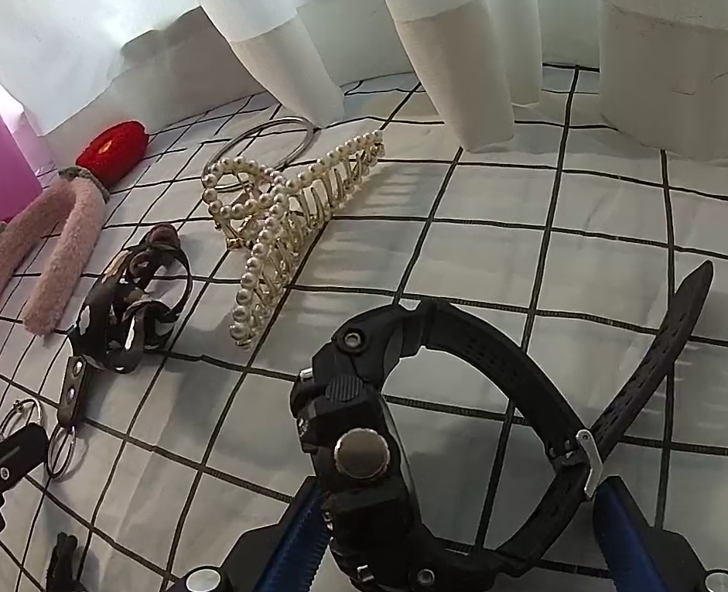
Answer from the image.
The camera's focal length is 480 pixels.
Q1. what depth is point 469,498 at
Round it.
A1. Roughly 5 inches.

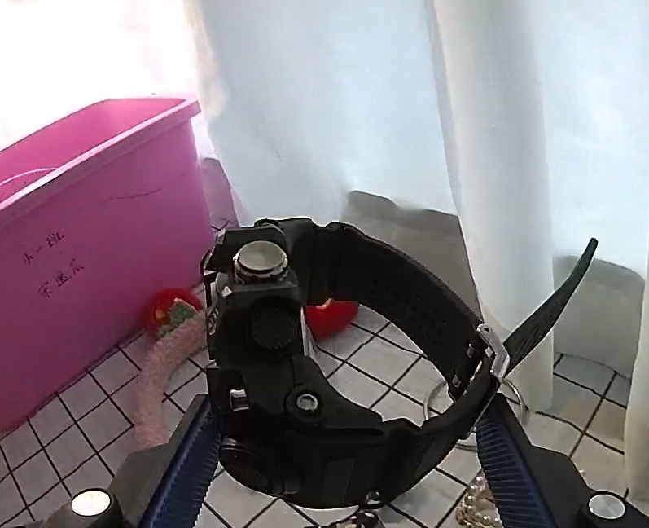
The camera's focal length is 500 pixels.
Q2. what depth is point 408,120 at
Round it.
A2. Roughly 15 inches.

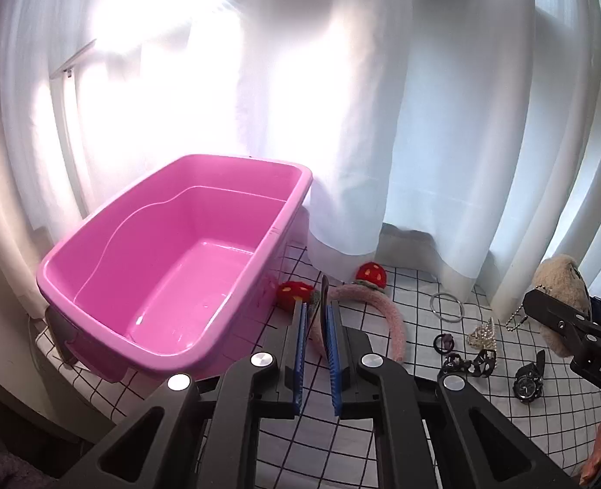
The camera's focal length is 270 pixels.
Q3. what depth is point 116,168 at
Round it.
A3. Roughly 18 inches.

